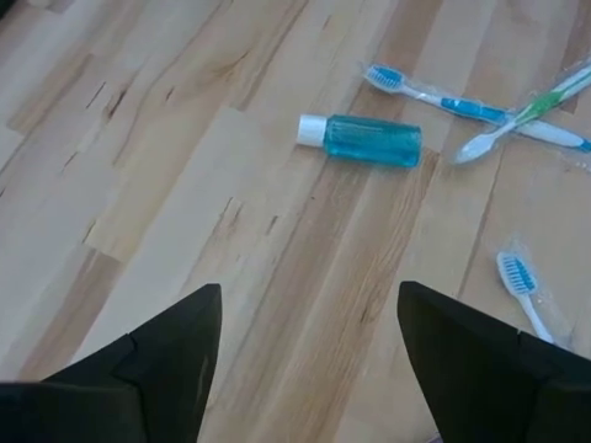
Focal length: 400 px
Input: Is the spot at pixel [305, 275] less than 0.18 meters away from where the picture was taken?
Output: No
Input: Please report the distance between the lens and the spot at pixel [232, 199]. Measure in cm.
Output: 30 centimeters
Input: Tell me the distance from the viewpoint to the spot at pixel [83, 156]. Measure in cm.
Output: 30 centimeters
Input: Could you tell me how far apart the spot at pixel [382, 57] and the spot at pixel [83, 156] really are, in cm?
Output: 26 centimeters
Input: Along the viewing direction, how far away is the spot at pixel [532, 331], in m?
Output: 0.27 meters
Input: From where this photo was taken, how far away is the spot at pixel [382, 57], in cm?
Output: 34 centimeters
